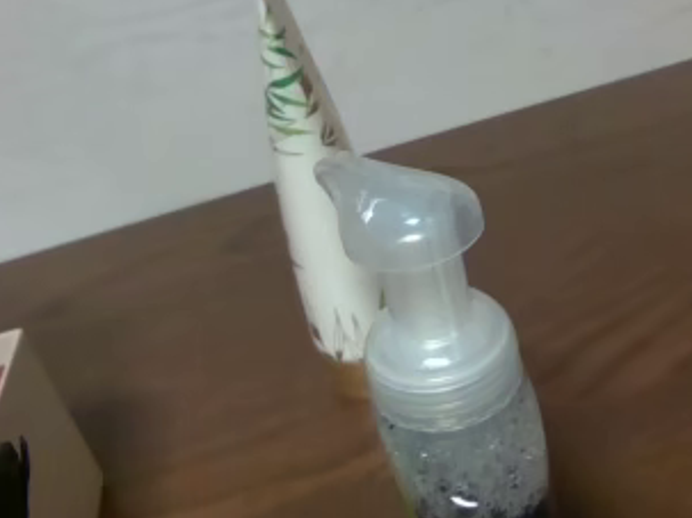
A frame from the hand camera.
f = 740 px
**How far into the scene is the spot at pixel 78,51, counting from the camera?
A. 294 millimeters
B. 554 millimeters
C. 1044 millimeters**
B

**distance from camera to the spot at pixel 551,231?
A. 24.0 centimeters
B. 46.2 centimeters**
B

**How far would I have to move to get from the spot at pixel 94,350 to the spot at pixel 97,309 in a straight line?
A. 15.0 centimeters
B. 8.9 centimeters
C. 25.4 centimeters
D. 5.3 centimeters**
D

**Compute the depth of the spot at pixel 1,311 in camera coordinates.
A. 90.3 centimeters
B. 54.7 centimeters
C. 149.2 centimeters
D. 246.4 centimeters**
B

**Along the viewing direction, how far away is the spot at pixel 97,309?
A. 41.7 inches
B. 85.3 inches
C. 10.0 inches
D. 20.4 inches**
D

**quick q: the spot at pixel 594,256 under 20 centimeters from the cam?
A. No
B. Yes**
A

